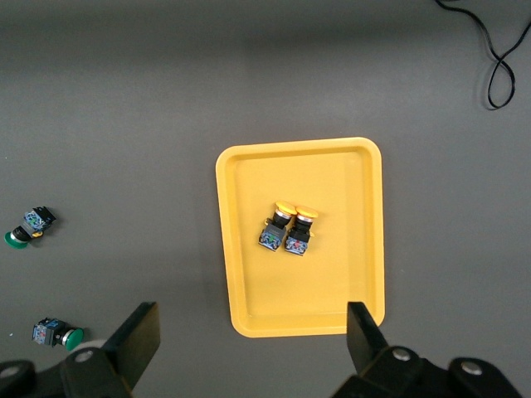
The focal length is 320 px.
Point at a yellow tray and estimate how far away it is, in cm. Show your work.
Location: (284, 293)
Opposite edges: (296, 142), (310, 334)
Size in pixels = sqrt((310 - 296)^2 + (334 - 142)^2) = 193 px
Real size: about 33.3 cm
Depth = focal length * real size / size in pixels = 320 * 33.3 / 193 = 55.2 cm
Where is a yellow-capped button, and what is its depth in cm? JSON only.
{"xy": [286, 207], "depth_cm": 52.1}
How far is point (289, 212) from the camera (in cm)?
51.5
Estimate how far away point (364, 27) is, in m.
0.503
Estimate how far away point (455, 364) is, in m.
0.098
